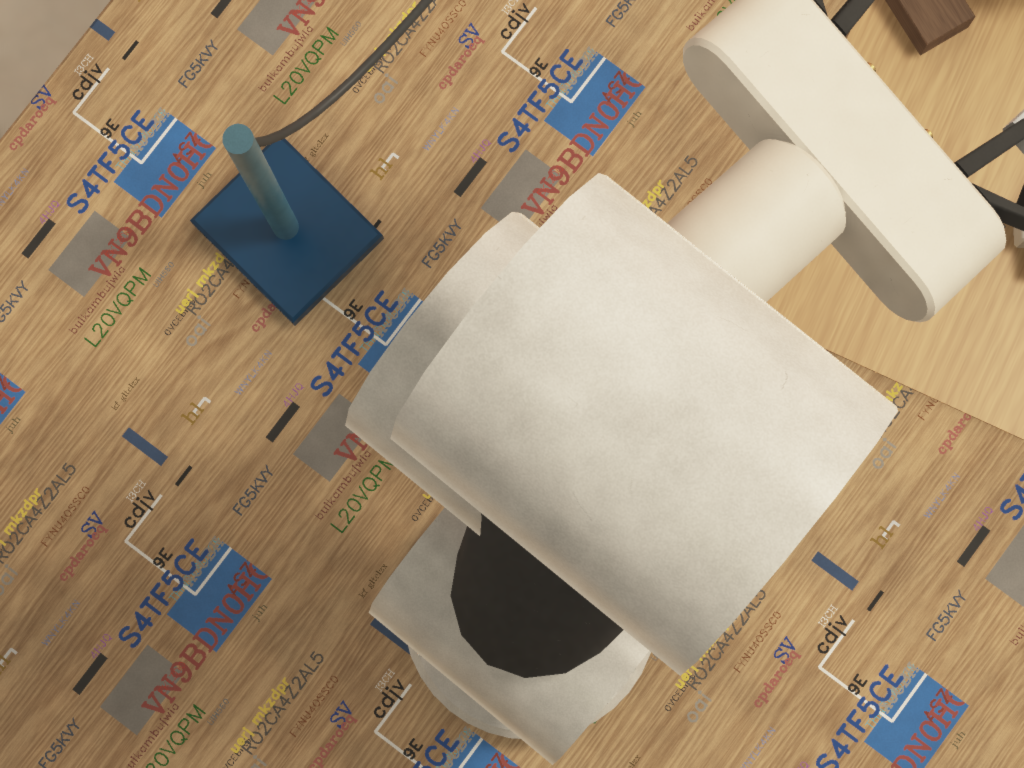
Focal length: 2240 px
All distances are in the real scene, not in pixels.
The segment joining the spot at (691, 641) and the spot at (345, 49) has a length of 0.7 metres.
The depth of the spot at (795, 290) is 1.2 metres.
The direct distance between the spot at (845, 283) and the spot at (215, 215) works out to 0.3 metres.
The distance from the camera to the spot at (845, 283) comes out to 1.2 metres.
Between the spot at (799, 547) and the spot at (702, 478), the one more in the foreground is the spot at (702, 478).
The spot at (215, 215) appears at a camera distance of 1.2 metres.
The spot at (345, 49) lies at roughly 1.2 metres from the camera.
